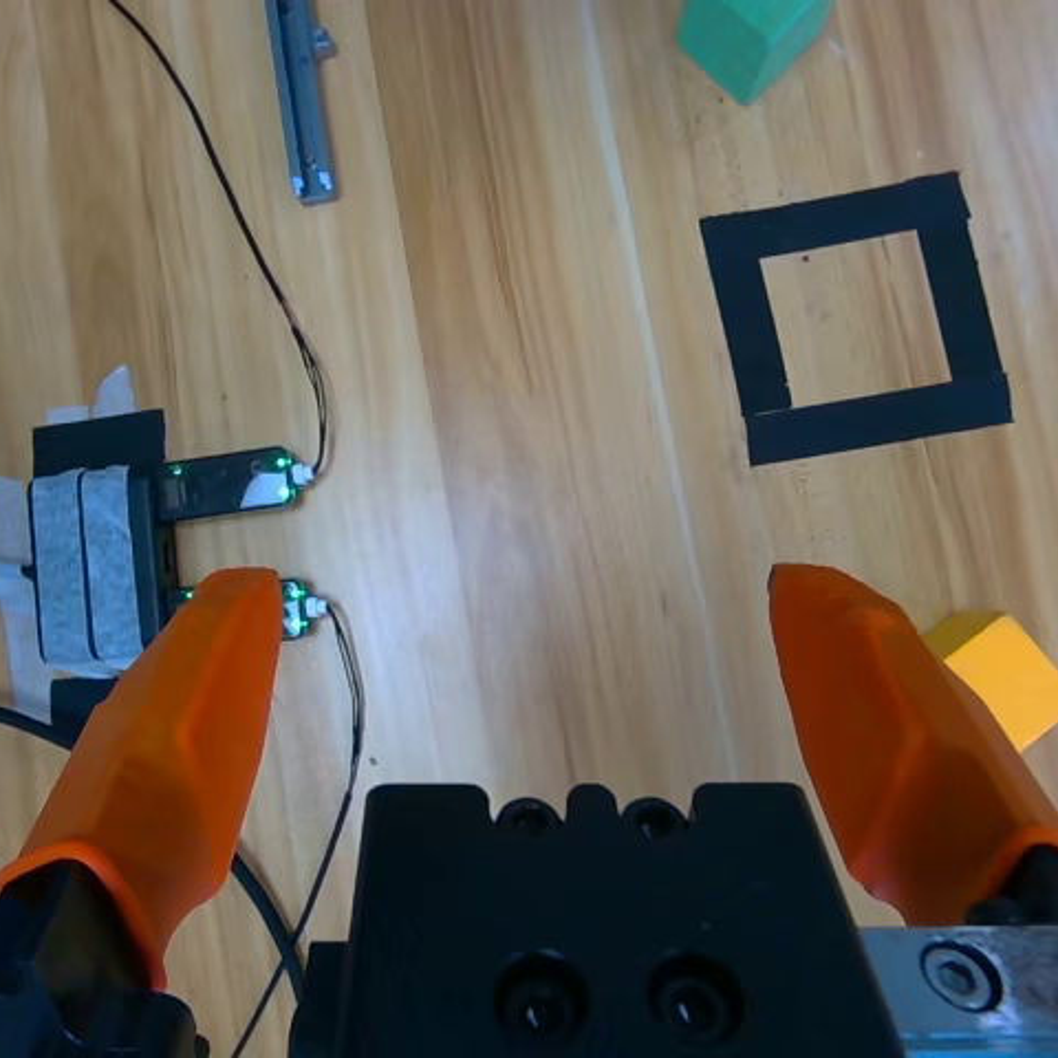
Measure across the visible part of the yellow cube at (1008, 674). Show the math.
Actual span ≈ 4.8 cm
Edge pixels: (957, 615), (1053, 725)
Apparent span = √((1053 − 957)² + (725 − 615)²) = 146 px
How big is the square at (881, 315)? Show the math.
Actual span ≈ 10.0 cm
Edge pixels: (731, 344), (984, 296)
Apparent span = √((984 − 731)² + (344 − 296)²) = 258 px
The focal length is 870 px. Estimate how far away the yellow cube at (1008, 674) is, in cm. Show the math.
Depth = focal length × actual span / apparent span = 870 × 4.8 / 146 = 28.6 cm
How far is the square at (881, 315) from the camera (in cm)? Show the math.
Depth = focal length × actual span / apparent span = 870 × 10.0 / 258 = 33.7 cm
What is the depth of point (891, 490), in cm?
33.2
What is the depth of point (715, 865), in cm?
7.5
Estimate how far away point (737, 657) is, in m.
0.331
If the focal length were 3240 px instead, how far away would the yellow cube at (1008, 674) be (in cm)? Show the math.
Depth = focal length × actual span / apparent span = 3240 × 4.8 / 146 = 106.5 cm
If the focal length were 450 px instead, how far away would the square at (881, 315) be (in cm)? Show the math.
Depth = focal length × actual span / apparent span = 450 × 10.0 / 258 = 17.4 cm
